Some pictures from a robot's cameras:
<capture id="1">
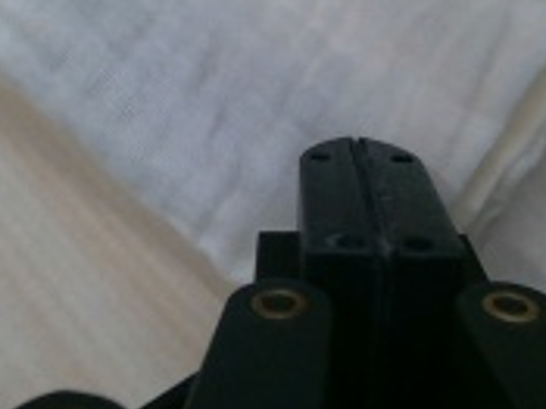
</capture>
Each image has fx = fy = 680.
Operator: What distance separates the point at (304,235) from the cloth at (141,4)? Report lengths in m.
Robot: 0.066 m
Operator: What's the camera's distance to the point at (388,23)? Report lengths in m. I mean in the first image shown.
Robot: Looks like 0.112 m.
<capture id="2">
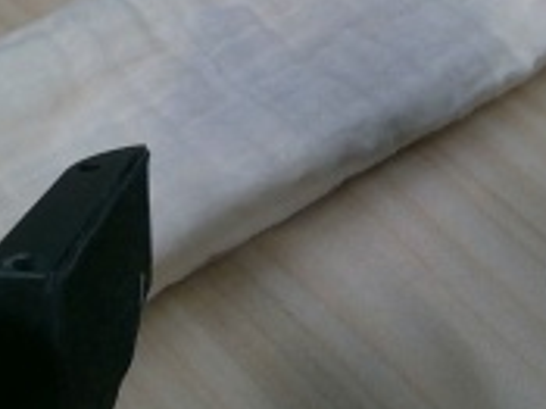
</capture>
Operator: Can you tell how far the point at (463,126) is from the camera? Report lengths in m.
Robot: About 0.156 m.
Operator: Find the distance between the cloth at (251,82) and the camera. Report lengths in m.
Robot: Looks like 0.155 m.
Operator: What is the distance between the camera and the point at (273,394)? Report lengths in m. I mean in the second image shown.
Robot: Maybe 0.132 m.
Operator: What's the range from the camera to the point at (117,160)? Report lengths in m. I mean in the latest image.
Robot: Somewhere near 0.092 m.
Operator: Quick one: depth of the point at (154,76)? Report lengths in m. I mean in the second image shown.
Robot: Estimated at 0.157 m.
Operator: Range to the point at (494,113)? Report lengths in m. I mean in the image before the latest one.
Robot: I'd estimate 0.101 m.
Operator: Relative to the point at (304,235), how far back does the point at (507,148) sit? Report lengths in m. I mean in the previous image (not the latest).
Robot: The point at (507,148) is farther by 0.029 m.
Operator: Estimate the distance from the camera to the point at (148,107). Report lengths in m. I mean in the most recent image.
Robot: About 0.154 m from the camera.
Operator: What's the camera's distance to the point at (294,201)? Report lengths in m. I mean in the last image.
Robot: 0.148 m, roughly.
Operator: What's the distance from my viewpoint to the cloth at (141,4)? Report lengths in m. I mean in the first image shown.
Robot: Roughly 0.123 m.
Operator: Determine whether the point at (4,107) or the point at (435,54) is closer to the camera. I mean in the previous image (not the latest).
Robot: The point at (435,54) is closer.
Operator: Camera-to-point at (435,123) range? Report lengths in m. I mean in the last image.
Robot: Estimated at 0.154 m.
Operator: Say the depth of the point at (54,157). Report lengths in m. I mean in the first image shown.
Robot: The depth is 0.128 m.
